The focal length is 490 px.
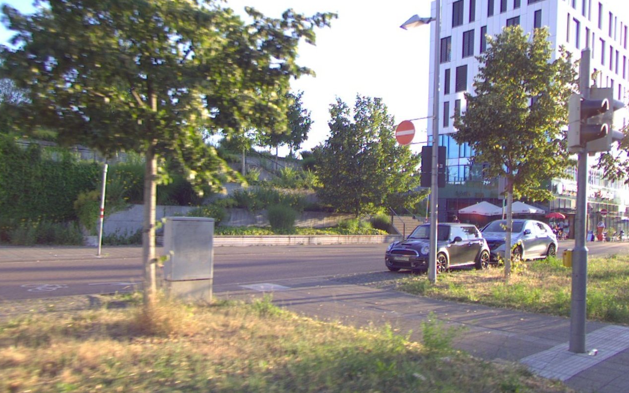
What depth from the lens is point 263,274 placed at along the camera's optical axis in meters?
12.5

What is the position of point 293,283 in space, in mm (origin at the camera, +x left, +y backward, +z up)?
(486, -11097, -1913)

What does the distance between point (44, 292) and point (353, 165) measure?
1928 cm

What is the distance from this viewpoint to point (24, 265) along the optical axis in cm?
1188

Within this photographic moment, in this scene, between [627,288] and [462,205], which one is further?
[462,205]

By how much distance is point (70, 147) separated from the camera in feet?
18.5

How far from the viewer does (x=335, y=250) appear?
20.8m

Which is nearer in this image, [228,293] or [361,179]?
[228,293]

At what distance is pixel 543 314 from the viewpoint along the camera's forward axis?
814 cm

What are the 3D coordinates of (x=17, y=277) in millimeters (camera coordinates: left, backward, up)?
(6478, -10264, -1685)

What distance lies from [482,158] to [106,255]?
449 inches

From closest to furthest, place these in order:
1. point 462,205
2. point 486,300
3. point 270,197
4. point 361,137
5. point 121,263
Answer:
point 486,300
point 121,263
point 270,197
point 361,137
point 462,205

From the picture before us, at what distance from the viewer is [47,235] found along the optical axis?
63.0ft

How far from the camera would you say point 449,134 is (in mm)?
12903

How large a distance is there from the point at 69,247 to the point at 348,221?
16.0 m

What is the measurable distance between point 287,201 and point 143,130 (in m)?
20.4

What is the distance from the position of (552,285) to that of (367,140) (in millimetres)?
18725

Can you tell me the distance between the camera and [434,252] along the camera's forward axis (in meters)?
11.4

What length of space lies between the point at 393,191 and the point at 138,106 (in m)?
23.5

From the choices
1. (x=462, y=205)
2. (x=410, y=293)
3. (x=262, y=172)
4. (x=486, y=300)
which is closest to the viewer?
(x=486, y=300)

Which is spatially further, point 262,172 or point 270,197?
point 262,172

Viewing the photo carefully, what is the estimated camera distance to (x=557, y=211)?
149ft

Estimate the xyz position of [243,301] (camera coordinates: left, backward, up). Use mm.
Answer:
(1206, -8165, -1718)
